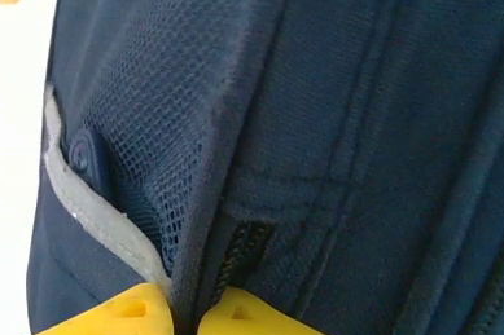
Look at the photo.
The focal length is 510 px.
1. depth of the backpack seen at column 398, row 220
Around 10.5 centimetres
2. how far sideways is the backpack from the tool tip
4.4 centimetres to the right
